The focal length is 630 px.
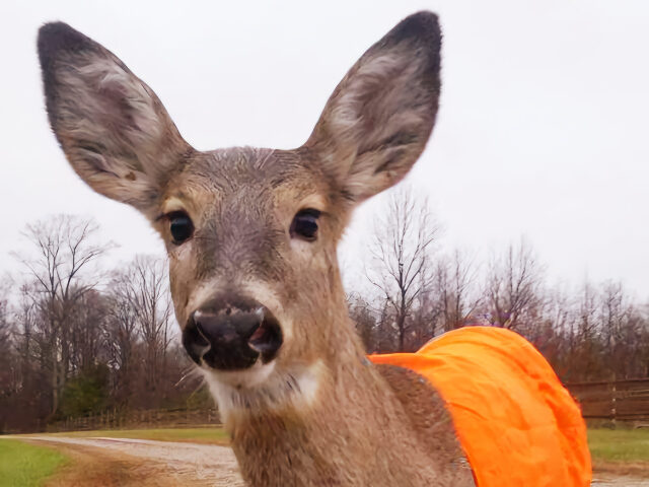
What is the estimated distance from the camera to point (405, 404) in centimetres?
393

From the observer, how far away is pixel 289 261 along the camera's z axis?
3174 mm

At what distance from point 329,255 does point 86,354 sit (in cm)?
4686

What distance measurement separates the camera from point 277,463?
3010 mm

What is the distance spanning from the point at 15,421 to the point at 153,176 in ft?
177

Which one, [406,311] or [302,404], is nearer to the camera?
[302,404]

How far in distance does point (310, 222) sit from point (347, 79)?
3.16ft

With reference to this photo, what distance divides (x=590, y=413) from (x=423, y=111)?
2484 centimetres

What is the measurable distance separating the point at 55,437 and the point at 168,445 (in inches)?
522

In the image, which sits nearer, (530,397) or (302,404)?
(302,404)

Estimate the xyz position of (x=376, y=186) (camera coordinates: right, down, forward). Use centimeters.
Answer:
(33, -36, 399)

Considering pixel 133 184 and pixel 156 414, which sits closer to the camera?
pixel 133 184

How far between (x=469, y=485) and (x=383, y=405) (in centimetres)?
80

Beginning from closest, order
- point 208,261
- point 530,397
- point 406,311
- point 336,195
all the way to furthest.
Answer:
point 208,261, point 336,195, point 530,397, point 406,311

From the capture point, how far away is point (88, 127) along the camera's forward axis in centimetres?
409

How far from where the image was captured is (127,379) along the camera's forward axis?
43.3 m

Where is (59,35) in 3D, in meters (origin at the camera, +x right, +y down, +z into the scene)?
(-1.57, -1.23, 3.75)

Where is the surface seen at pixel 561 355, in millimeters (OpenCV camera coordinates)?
(10151, 4804, 27172)

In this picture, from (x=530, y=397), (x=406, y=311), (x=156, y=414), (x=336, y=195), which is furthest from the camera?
(x=156, y=414)

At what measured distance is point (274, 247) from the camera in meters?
3.11

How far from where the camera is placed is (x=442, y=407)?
412 cm

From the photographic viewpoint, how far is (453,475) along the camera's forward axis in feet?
12.3

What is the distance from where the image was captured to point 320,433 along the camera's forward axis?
10.2 ft
